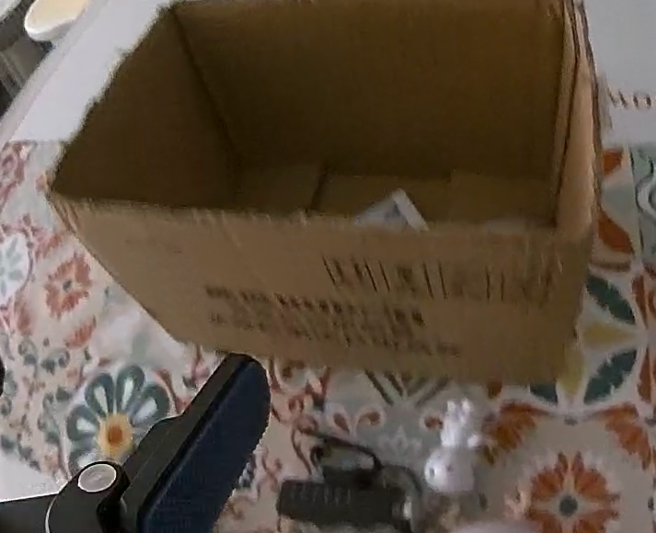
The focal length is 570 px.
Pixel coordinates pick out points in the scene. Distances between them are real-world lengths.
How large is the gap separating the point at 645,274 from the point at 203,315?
25.7 centimetres

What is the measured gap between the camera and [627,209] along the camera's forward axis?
1.081 ft

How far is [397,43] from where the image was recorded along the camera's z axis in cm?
27.8

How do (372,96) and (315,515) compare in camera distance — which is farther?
(372,96)

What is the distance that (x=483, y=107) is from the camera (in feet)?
0.978

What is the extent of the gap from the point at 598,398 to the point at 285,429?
176 millimetres

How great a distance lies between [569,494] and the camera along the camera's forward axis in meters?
0.259

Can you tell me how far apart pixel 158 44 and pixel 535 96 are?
0.711 feet

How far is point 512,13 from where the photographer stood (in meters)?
0.242

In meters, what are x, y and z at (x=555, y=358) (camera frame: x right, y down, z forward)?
(0.103, 0.045, 0.246)

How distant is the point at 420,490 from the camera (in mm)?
281

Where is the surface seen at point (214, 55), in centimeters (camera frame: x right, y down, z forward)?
(-7.3, -12.3, 32.3)

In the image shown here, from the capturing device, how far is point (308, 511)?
266 millimetres

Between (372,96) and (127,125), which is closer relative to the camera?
(127,125)

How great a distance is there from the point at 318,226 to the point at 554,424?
7.07 inches

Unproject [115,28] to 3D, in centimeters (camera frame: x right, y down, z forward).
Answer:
(-27.2, -26.9, 61.1)

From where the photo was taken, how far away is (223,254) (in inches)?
8.93

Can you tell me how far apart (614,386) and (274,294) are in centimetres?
18.8

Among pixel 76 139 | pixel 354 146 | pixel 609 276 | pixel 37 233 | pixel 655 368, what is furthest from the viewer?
pixel 37 233

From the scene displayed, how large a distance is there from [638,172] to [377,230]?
254 mm

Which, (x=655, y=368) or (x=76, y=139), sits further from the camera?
(x=655, y=368)

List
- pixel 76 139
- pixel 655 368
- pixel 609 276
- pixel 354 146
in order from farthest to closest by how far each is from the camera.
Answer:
1. pixel 354 146
2. pixel 609 276
3. pixel 655 368
4. pixel 76 139

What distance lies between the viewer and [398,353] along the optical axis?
0.901ft
